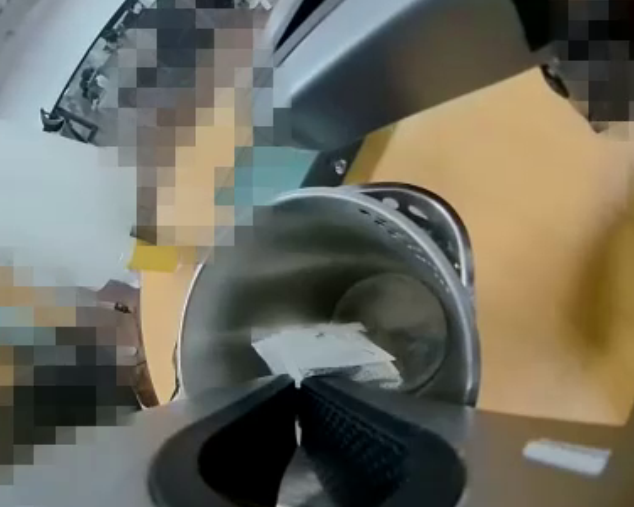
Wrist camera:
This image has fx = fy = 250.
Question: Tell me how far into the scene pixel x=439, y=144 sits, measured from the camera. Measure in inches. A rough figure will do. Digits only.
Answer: 12

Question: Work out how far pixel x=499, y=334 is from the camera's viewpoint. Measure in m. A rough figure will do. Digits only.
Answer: 0.23

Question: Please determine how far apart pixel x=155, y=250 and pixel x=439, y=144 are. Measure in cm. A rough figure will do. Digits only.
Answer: 51

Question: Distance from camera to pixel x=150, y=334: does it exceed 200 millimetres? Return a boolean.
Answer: True

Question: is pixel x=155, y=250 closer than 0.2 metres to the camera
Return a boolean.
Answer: False

